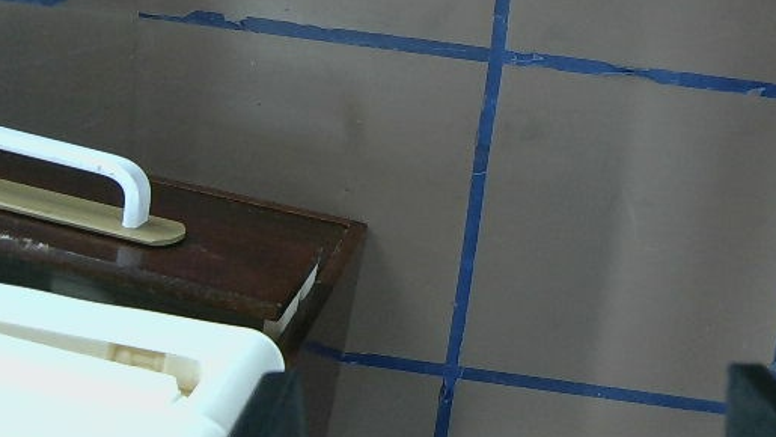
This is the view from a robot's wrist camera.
**Figure out whether the white handle lies left or right of the hand.**
Should be left.

**Up or down from the gripper's aim in the wrist cam: how far to the white handle?**
2.7 cm up in the wrist view.

**how far till the fingertips are even with the white handle**
18.2 cm in the pointing direction.

